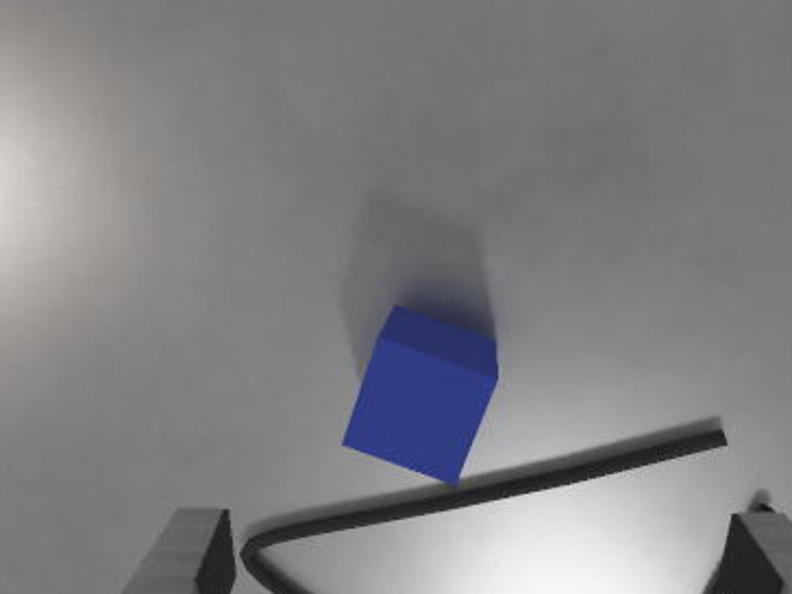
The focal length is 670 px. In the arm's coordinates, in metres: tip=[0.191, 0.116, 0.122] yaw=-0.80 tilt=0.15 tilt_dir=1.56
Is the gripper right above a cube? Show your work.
Cube: at (423, 394)
Spot straight below the gripper: (483, 329)
Gap right in the picture ≈ -0.016 m
Gap up in the picture ≈ -0.009 m
Picture right, in the arm's axes = (cos(yaw), sin(yaw)) = (cos(-0.80), sin(-0.80)) = (0.697, -0.717)
Picture up, in the arm's axes = (-sin(yaw), cos(yaw)) = (0.717, 0.697)
Move = gap right · picture right + gap up · picture up = -0.016 · (0.697, -0.717) + (-0.009) · (0.717, 0.697) = (-0.018, 0.005) m
Goal = tip + move = (0.191, 0.116) + (-0.018, 0.005) = (0.173, 0.121) m
Length of the move = √((-0.018)² + 0.005²) = 0.019 m
Lined up (within 0.02 m)? 0.019 < 0.02, so yes
